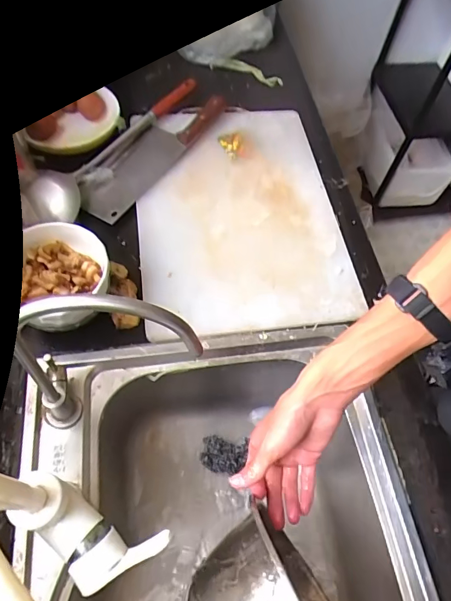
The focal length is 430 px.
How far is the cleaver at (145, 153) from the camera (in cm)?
72.4
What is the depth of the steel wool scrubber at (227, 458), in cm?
64.9
